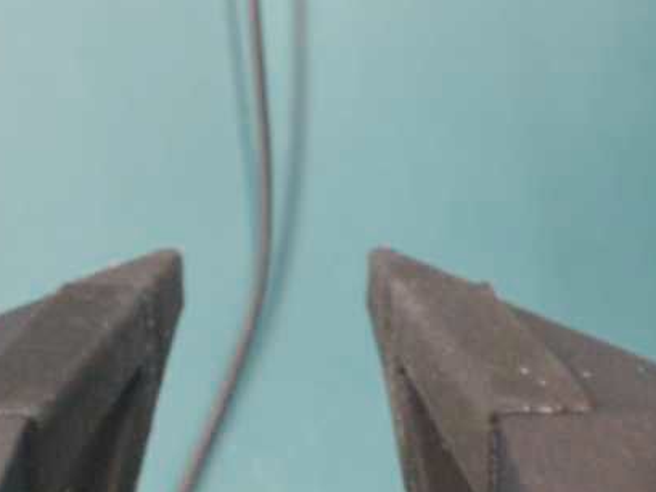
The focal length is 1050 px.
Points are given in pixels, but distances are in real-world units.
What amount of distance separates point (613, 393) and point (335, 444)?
0.206 m

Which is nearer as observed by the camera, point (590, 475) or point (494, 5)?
point (590, 475)

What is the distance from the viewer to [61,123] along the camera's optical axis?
289mm

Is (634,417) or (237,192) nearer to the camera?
(634,417)

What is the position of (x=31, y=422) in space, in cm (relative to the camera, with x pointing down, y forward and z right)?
(1.3, 7.8, -2.2)

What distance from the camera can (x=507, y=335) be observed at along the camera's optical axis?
0.102m

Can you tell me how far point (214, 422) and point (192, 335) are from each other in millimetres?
25

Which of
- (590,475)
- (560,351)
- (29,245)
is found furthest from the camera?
(29,245)

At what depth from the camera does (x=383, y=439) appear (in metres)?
0.291

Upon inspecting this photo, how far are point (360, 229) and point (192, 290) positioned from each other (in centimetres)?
5.1

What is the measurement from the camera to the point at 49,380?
0.284 feet

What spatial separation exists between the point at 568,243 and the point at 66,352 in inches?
9.22

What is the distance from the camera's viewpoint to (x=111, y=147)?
291 mm

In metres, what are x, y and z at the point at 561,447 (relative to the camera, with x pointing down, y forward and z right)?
(0.015, 0.079, 0.018)

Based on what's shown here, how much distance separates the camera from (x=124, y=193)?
0.954 feet

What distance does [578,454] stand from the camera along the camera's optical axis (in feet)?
0.257

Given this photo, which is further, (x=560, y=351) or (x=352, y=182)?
(x=352, y=182)

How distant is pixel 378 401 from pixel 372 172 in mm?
65

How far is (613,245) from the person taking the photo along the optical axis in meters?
0.310

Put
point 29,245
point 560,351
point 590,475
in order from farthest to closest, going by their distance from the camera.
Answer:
1. point 29,245
2. point 560,351
3. point 590,475

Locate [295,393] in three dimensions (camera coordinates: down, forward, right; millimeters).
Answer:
(41, 289, -9)

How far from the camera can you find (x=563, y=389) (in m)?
0.088
